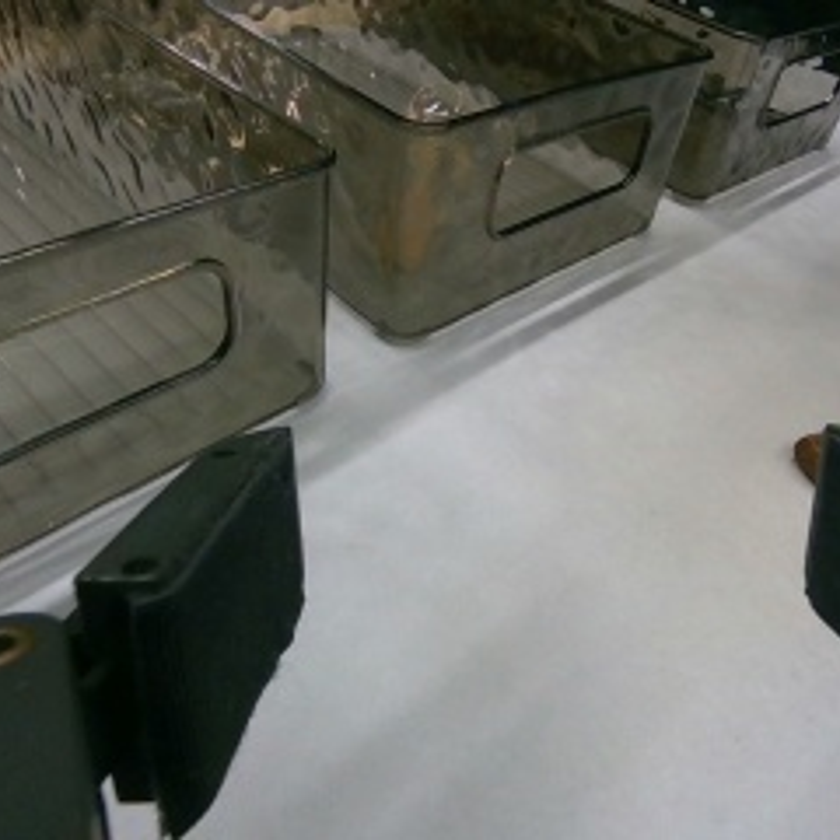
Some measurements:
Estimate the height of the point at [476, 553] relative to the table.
~0.0 inches
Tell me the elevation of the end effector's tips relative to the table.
~3.2 inches
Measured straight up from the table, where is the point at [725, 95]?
~2.1 inches
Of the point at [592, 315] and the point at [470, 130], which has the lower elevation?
the point at [592, 315]
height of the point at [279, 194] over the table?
~2.9 inches
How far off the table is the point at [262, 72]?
~2.6 inches
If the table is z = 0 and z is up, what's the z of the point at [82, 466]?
~0.8 inches
